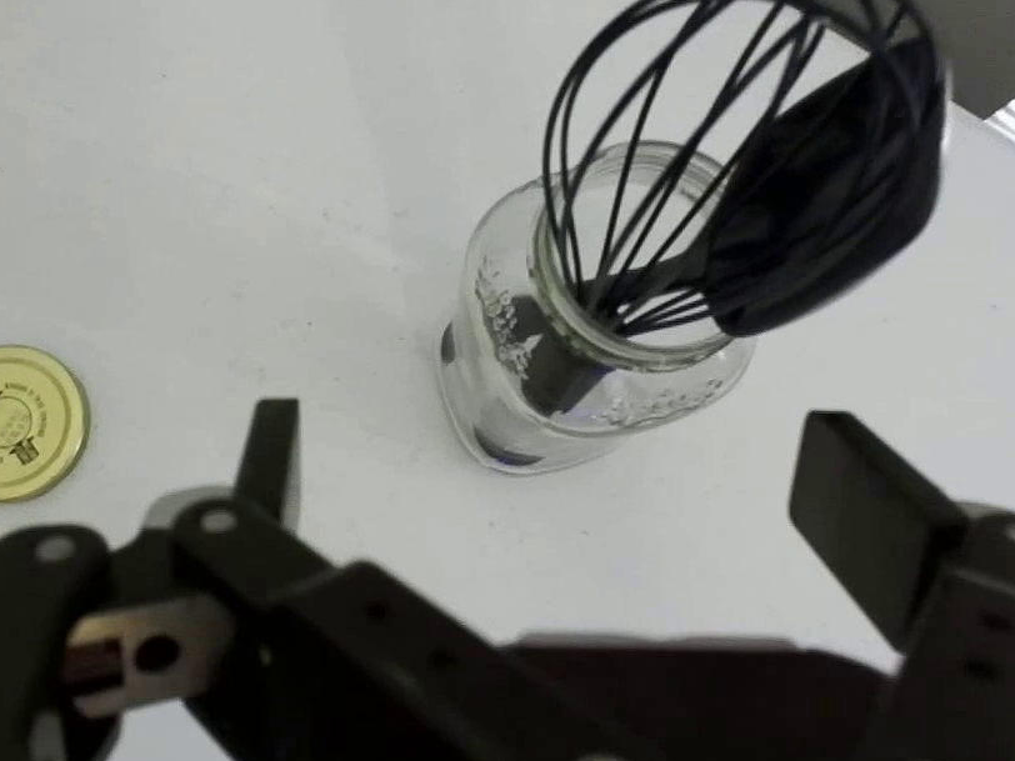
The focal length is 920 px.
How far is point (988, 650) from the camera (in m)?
0.087
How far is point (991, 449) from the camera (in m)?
0.409
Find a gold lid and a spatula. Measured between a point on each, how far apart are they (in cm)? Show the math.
Gold lid: at (8, 424), depth ~ 37.5 cm
Spatula: at (816, 203), depth ~ 21.5 cm
Gap across the image ~ 26.4 cm
Depth gap = 37.5 - 21.5 = 16.0 cm
Distance = sqrt(gap across the image**2 + depth gap**2) = sqrt(26.4**2 + 16.0**2) = 30.9 cm
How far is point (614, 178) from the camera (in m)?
0.257
